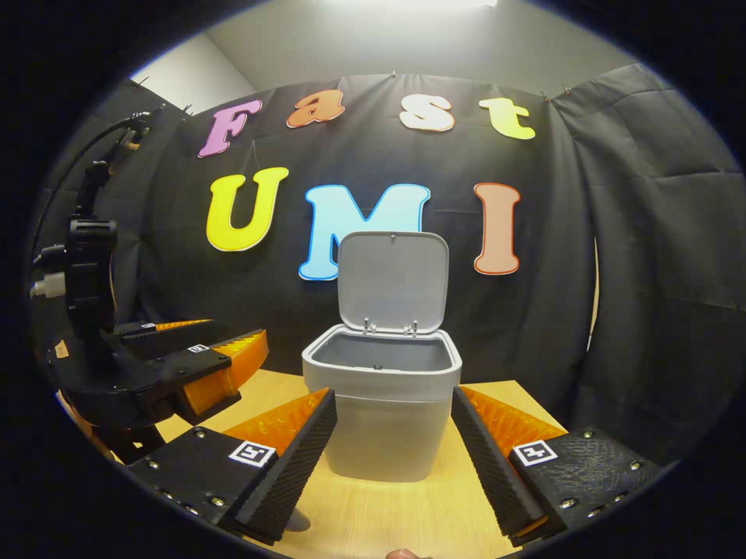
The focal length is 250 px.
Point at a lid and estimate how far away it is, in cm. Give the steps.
Location: (390, 261)
Opposite edges: (338, 282), (447, 282)
Span in the image = 447 - 338 = 109 px
Physical span ~ 18.7 cm
Distance from the camera = focal length * physical span / span in the image = 250 * 18.7 / 109 = 42.9 cm
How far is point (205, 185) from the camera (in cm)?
61.3
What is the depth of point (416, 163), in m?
0.624
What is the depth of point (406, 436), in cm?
26.8
